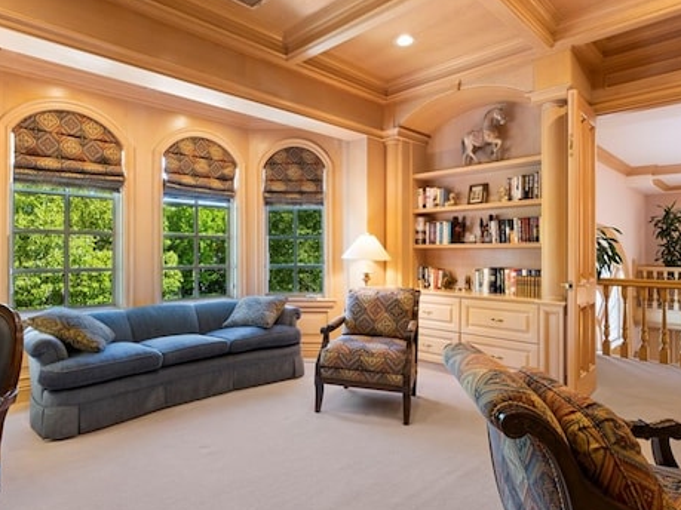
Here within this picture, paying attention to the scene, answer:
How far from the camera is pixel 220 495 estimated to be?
2.13 meters

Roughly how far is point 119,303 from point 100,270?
0.36m

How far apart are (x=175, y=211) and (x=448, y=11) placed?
3.18 m

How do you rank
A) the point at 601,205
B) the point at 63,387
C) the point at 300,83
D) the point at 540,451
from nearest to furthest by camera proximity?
the point at 540,451
the point at 63,387
the point at 300,83
the point at 601,205

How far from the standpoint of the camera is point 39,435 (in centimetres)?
276

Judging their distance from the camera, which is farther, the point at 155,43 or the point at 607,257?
the point at 607,257

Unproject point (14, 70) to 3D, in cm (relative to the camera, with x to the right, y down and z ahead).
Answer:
(-267, -151, 336)

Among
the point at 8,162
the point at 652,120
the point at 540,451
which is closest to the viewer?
the point at 540,451

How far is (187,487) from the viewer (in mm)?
2202

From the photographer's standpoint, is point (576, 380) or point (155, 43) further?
point (576, 380)

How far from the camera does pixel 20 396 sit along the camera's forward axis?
131 inches

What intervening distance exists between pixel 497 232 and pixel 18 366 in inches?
159

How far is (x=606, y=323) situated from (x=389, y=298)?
2.86m

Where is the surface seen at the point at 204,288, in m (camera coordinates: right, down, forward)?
(-1.55, 0.37, 4.76)

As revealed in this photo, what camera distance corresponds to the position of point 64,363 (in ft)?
9.14

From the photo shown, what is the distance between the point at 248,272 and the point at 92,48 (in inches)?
108

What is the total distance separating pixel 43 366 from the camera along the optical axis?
108 inches

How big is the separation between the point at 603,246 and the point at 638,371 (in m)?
1.55

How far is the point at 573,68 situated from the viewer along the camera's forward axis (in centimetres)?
366

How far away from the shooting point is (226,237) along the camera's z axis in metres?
4.93

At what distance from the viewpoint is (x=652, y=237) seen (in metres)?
8.73

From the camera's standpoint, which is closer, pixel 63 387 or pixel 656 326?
pixel 63 387

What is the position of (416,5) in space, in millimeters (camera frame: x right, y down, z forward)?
(510, -1715, 2968)
